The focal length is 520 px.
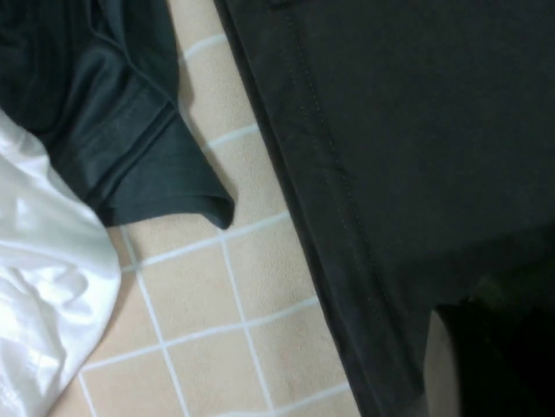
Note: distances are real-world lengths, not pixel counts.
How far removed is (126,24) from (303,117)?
0.083 meters

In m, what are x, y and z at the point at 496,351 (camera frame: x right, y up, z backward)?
(0.040, -0.026, -0.095)

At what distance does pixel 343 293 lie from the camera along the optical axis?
8.35 inches

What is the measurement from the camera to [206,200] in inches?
8.54

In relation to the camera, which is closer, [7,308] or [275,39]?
[275,39]

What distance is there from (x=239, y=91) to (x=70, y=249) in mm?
101

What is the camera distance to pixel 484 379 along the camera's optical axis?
0.087 m

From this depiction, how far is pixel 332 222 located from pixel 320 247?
0.038ft

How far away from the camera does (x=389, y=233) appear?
0.205m

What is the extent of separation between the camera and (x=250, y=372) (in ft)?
0.755

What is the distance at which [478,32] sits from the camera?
18.9cm

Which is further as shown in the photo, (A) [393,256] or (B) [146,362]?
(B) [146,362]

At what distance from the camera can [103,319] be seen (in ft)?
0.792

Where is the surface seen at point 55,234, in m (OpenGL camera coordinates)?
(-0.096, -0.011, -0.227)

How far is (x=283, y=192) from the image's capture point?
215 mm

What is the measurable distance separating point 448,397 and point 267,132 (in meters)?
0.137

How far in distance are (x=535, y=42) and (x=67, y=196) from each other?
19.3 centimetres

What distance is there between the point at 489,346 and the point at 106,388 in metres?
0.205

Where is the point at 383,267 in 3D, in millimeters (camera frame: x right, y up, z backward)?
(42, -23, -208)

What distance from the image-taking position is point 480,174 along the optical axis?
0.636 ft
